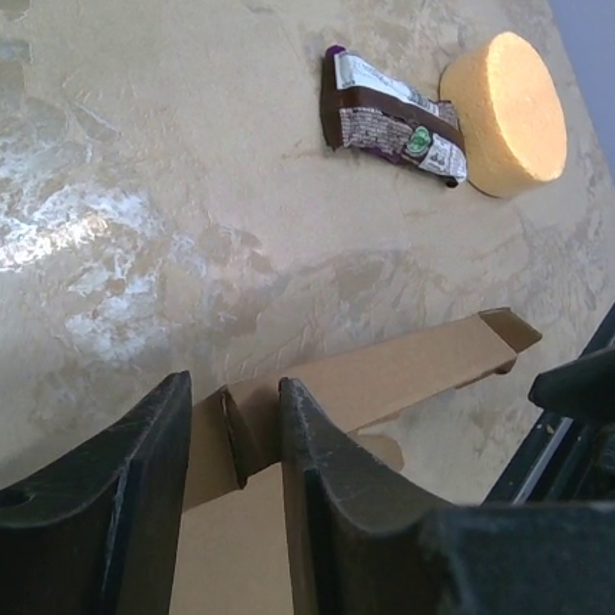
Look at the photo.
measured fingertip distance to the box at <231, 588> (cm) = 12.0
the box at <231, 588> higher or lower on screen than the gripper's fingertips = lower
